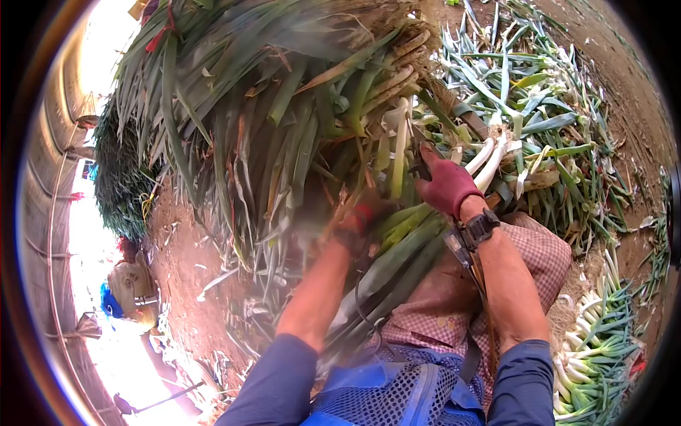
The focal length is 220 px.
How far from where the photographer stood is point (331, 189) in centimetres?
52.3

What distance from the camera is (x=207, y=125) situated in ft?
1.27

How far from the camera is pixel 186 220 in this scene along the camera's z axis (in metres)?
1.16

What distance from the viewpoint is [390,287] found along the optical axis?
0.42 meters

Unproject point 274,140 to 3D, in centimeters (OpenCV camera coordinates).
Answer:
(-17.6, -16.4, 42.9)

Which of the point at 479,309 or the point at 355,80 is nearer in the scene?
the point at 479,309

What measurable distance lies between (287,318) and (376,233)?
220mm

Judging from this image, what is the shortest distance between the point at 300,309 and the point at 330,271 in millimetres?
78

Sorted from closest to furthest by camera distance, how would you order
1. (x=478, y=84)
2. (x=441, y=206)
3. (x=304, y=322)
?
(x=304, y=322), (x=441, y=206), (x=478, y=84)

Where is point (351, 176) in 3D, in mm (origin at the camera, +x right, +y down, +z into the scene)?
(-9, -99, 539)

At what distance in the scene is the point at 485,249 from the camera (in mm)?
259

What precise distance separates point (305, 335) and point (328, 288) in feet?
0.27

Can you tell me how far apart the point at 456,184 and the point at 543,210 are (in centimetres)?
52.5

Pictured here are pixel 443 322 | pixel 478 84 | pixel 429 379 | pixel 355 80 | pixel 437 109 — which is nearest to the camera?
pixel 429 379

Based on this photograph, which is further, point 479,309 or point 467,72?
point 467,72

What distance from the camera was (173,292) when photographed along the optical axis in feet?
4.00

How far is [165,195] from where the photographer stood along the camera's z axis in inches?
51.52

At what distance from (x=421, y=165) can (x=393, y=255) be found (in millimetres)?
173

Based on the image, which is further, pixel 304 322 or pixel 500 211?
pixel 500 211

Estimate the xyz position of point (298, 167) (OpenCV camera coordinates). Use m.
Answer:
(-0.117, -0.100, 0.430)

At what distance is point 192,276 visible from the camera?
1.13 m

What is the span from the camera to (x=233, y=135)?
1.271ft

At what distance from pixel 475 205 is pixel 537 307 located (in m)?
0.17
